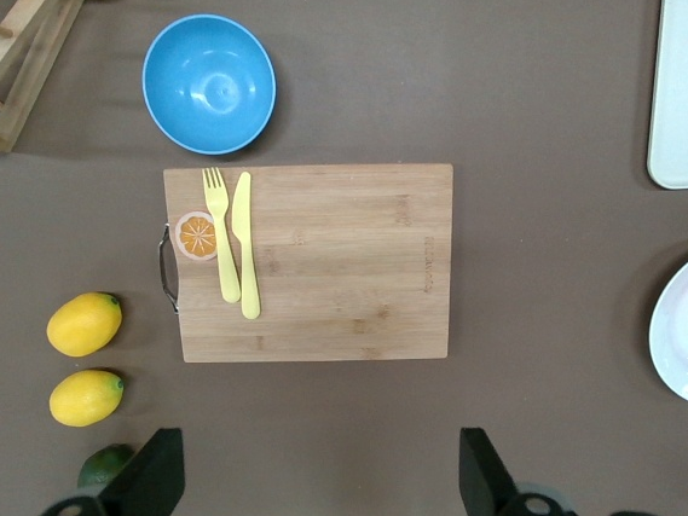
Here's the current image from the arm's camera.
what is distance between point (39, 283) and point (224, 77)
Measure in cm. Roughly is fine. approximately 34 cm
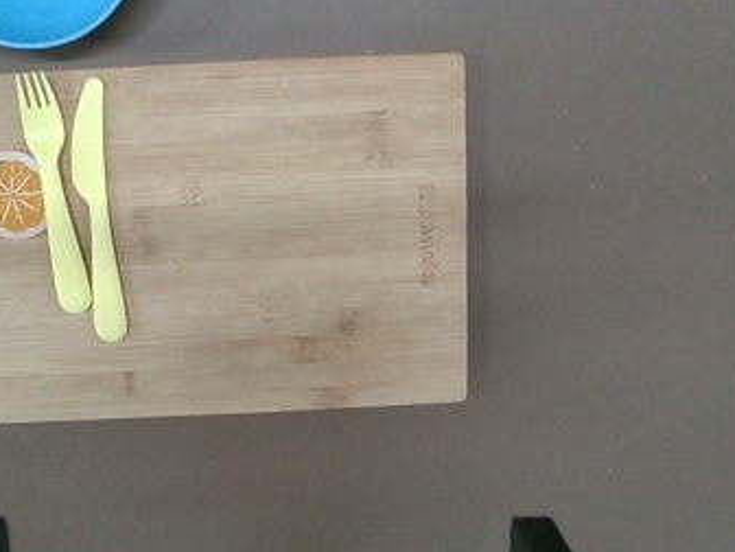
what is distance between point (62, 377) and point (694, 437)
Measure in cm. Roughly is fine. approximately 45 cm
